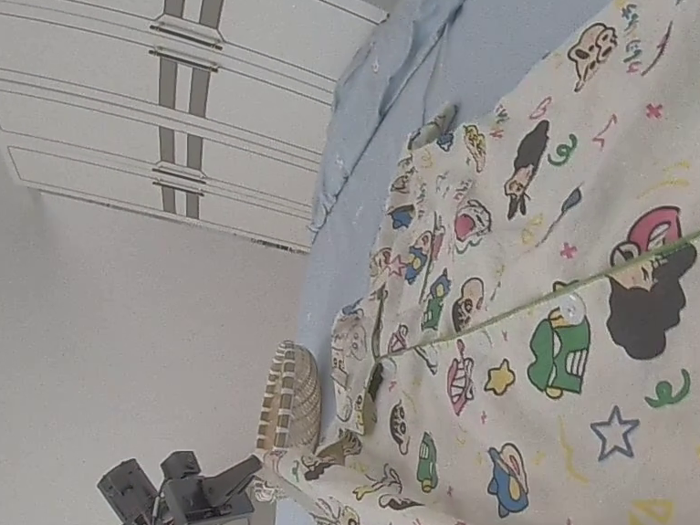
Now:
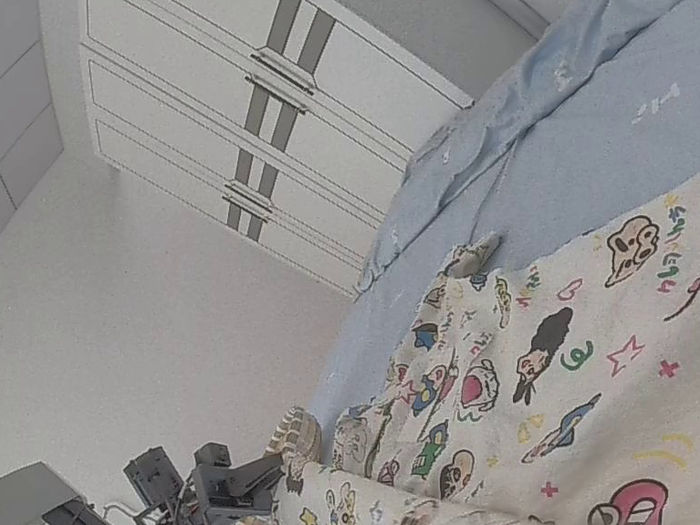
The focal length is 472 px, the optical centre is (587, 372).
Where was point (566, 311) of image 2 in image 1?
[542, 124]
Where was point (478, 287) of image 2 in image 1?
[446, 147]
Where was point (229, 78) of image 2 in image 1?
[133, 57]
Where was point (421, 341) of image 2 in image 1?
[398, 222]
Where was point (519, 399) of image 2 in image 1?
[515, 213]
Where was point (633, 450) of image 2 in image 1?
[638, 190]
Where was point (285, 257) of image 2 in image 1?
[229, 227]
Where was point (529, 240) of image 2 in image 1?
[485, 95]
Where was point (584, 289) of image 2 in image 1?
[555, 102]
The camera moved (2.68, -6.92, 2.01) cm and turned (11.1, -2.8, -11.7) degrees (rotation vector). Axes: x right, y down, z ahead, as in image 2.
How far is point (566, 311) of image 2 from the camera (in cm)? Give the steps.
Match in image 1: (542, 124)
Lens distortion: too large to triangulate
Depth by eye ≈ 30.4 cm
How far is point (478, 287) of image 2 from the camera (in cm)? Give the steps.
Match in image 1: (446, 147)
Lens distortion: too large to triangulate
Depth by eye ≈ 42.7 cm
